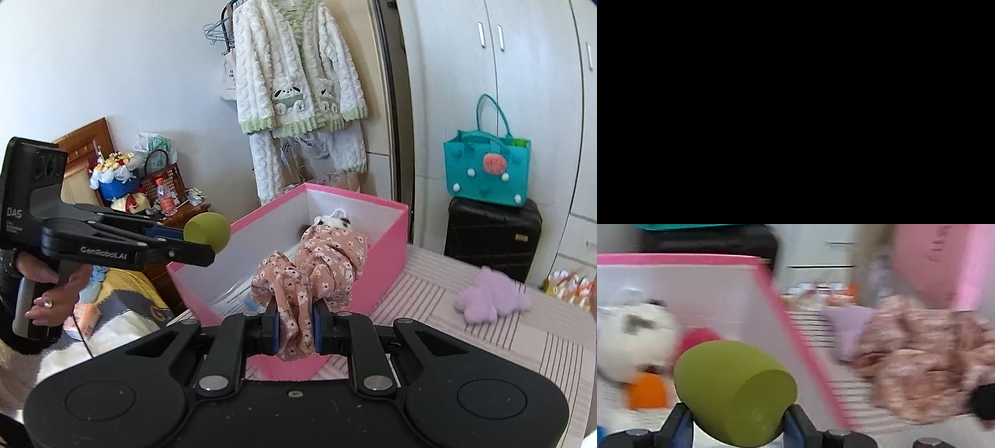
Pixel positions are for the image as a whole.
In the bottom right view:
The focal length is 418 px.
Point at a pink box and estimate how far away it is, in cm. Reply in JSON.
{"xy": [759, 313], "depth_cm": 39.8}
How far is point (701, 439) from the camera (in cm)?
31.5
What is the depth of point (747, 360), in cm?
14.5
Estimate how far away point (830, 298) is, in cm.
141.9
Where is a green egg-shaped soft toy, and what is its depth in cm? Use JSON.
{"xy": [735, 398], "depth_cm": 13.4}
